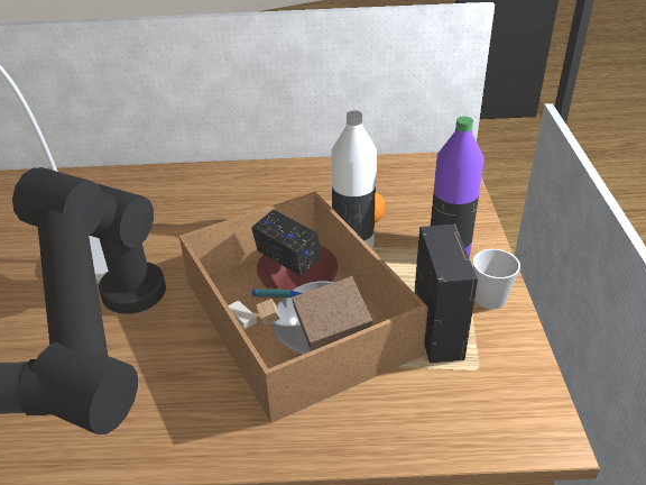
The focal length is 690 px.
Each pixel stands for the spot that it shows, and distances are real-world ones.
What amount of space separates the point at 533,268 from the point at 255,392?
3.275 ft

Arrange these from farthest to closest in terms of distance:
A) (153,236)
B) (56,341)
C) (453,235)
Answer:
(153,236), (453,235), (56,341)

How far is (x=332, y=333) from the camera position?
3.705 feet

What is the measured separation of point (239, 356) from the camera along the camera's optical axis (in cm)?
117.6

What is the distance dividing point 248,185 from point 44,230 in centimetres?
68.8

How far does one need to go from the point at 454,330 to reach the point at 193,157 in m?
0.889

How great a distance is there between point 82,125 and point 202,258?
57.2 centimetres

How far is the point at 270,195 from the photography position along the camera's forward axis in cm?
163.7

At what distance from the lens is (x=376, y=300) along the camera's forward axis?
4.314 feet

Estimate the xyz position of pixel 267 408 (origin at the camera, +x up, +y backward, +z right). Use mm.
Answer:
(-268, -1109, -90)

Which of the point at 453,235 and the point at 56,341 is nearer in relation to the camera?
the point at 56,341

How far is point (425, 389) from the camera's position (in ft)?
3.839

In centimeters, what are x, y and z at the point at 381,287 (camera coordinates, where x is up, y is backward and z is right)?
(-8.4, -127.5, 10.9)

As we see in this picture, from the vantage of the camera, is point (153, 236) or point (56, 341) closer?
point (56, 341)

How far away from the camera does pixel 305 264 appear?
4.227 feet

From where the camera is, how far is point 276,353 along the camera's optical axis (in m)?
1.237

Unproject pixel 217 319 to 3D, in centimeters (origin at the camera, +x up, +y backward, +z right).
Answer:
(-14.0, -124.9, -19.3)

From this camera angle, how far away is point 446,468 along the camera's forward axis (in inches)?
41.27

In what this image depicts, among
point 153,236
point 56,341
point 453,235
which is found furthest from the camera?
point 153,236

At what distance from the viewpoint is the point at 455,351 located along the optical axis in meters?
1.202

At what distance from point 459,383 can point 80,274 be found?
0.645m

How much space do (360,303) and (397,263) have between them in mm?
295
